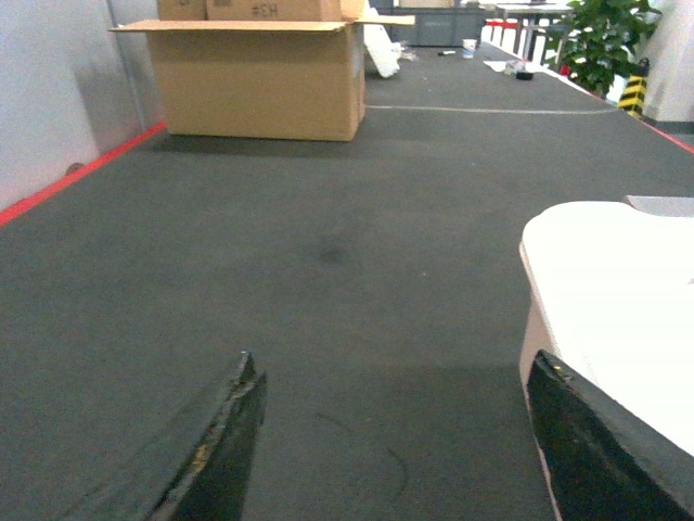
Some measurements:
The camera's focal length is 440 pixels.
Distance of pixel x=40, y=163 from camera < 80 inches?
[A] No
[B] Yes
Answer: B
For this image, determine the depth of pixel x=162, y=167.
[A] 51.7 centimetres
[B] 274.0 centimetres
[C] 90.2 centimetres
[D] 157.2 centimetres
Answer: C
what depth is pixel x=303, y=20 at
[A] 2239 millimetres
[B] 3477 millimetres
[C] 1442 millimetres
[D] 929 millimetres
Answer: D
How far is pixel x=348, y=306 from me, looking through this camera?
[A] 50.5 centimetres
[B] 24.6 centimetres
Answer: A
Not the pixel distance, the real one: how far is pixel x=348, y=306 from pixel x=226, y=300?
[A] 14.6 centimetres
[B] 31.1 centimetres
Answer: A
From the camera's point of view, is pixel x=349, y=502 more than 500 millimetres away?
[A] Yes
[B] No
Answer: B
